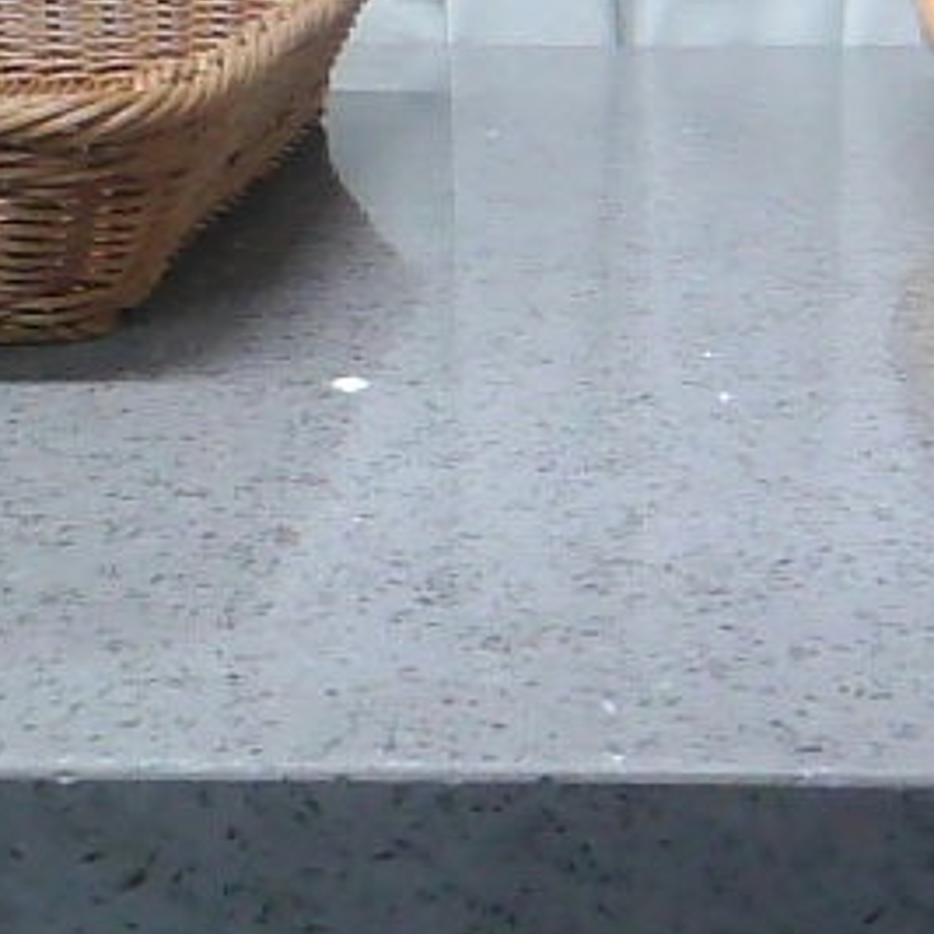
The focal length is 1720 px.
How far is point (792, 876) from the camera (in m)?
0.256
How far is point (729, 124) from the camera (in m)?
0.853
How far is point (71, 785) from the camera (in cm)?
25.3
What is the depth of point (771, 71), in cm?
84.4
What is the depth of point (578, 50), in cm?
83.6
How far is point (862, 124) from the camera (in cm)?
85.4
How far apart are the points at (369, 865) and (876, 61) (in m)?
0.659
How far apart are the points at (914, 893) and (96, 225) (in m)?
0.248
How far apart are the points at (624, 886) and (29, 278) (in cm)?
22.8
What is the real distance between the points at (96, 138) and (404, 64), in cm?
49.9
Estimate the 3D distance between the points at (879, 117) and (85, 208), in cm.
53.7
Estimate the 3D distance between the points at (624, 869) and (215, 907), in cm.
6.2
